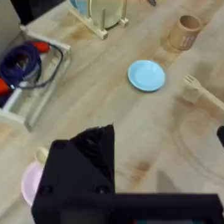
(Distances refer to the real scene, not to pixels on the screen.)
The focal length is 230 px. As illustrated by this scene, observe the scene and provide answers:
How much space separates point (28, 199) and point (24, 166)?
0.06m

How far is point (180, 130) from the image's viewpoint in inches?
16.98

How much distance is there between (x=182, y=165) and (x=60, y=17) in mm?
436

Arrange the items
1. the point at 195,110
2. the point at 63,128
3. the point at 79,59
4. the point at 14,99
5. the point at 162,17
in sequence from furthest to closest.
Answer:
the point at 162,17 → the point at 79,59 → the point at 195,110 → the point at 63,128 → the point at 14,99

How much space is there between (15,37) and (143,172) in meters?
0.35

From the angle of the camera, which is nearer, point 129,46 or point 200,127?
point 200,127

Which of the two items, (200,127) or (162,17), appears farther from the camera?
(162,17)

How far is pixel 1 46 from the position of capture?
0.42 metres

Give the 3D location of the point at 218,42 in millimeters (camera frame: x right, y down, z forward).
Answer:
(265, -173, 560)

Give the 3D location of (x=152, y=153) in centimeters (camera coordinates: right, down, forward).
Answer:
(7.3, 7.5, 40.4)

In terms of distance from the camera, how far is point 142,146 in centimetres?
41.0

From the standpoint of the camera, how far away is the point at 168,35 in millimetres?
554

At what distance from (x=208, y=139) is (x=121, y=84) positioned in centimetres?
20.4

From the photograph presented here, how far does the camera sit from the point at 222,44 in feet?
1.83

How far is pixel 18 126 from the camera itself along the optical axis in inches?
15.63

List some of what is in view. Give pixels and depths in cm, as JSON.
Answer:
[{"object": "wooden fork", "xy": [210, 96], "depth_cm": 47.6}, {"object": "tan container", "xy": [185, 32], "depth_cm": 49.4}]

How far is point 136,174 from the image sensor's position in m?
0.38

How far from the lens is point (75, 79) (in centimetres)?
46.9
